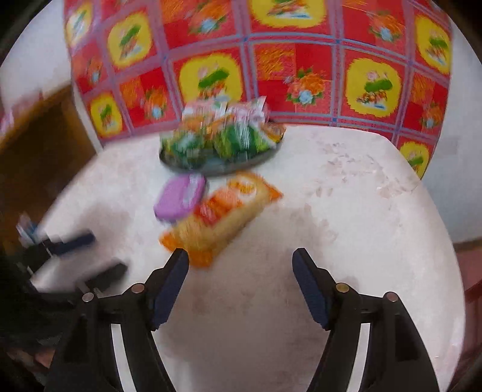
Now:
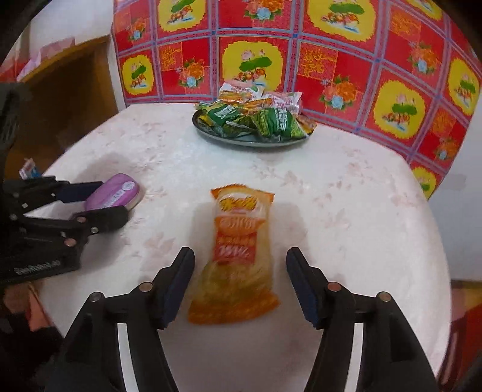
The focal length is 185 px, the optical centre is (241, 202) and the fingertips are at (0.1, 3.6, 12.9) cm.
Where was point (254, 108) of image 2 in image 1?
[217, 128]
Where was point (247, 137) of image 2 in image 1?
[214, 161]
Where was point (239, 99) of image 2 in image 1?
[202, 120]
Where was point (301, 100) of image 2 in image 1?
[266, 105]
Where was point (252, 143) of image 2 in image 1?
[220, 168]
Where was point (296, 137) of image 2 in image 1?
[262, 151]
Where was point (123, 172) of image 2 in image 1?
[104, 221]
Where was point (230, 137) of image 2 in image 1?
[196, 167]
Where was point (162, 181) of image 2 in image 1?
[138, 225]
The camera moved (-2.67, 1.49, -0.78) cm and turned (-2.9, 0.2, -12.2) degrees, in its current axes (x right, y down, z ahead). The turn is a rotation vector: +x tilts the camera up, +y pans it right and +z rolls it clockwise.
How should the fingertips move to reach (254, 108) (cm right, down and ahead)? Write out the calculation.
Match in image 1: (217, 128)
Lens distortion: small
Without the rotation = (217, 128) rotated by (2.9, -0.2, 12.2) degrees = (233, 113)
Parallax in x = 233 − 254 = -21 px
Pixels from centre = 233 − 241 = -8 px
Depth = (focal length × move right − pixels from centre × move ahead) ÷ parallax = (185 × (-2.67) − (-8) × (-0.78)) ÷ (-21) = (-493.95 − 6.24) ÷ (-21) = -500.19 ÷ (-21) = 23.8 cm
Right of the camera ≈ 1.8 cm
Down from the camera ≈ -13.3 cm
From the fingertips = (right, down, depth) − fingertips = (1.8, -13.3, 23.8) − (0.1, 3.6, 12.9) = (1.7, -16.9, 10.9) cm
Between the fingers? no
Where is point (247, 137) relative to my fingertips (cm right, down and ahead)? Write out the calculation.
Match in image 1: (214, 161)
Lens distortion: small
Without the rotation = (214, 161) rotated by (2.9, -0.2, 12.2) degrees = (223, 146)
Parallax in x = 223 − 247 = -24 px
Pixels from centre = 223 − 241 = -18 px
Depth = (focal length × move right − pixels from centre × move ahead) ÷ parallax = (185 × (-2.67) − (-18) × (-0.78)) ÷ (-24) = (-493.95 − 14.04) ÷ (-24) = -507.99 ÷ (-24) = 21.2 cm
Right of the camera ≈ 0.7 cm
Down from the camera ≈ -7.8 cm
From the fingertips = (right, down, depth) − fingertips = (0.7, -7.8, 21.2) − (0.1, 3.6, 12.9) = (0.6, -11.4, 8.3) cm
Between the fingers? no
